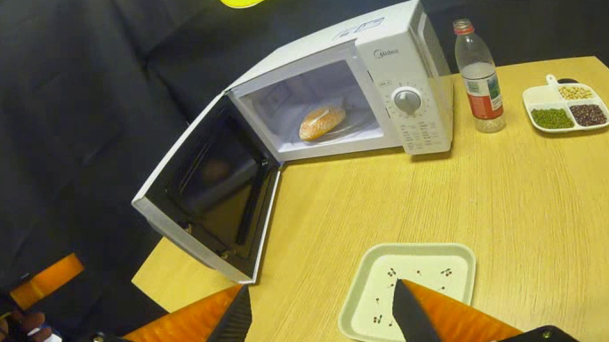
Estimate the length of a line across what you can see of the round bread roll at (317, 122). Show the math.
Real span ≈ 10.7 cm
Edges: (298, 133), (343, 109)
Apparent span = √((343 − 298)² + (133 − 109)²) = 51 px
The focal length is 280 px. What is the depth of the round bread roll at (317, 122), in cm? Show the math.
Depth = focal length × real span ÷ apparent span = 280 × 10.7 ÷ 51 = 58.7 cm
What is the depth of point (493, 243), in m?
0.274
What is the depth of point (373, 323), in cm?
27.2
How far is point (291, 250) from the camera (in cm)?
43.2
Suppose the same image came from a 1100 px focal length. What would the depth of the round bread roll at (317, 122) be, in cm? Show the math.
Depth = focal length × real span ÷ apparent span = 1100 × 10.7 ÷ 51 = 230.8 cm
